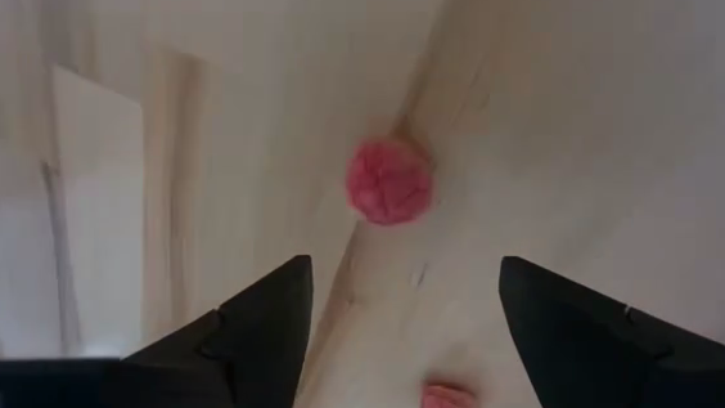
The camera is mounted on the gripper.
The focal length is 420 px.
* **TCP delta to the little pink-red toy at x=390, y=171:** 0.1 inches left, 0.8 inches up, 1.1 inches forward
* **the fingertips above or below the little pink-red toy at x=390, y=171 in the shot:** below
